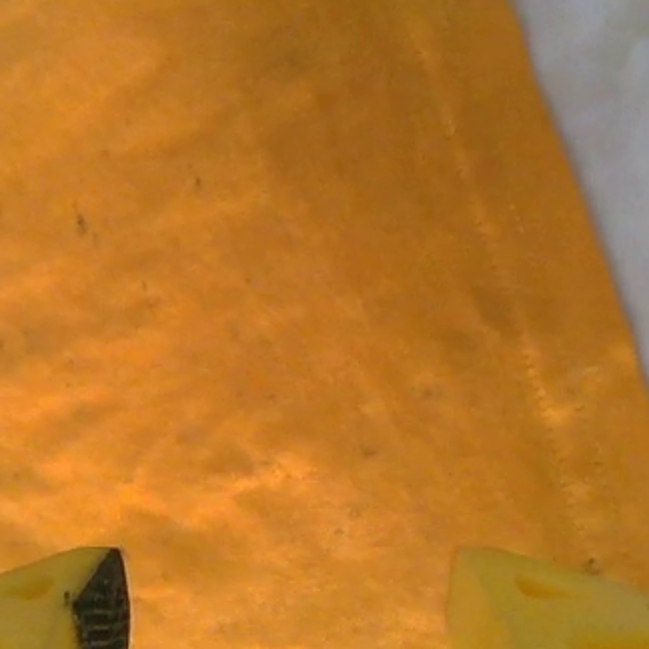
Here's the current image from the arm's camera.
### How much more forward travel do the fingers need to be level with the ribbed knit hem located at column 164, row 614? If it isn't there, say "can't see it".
can't see it

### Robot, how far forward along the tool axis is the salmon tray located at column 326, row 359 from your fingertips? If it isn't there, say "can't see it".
can't see it

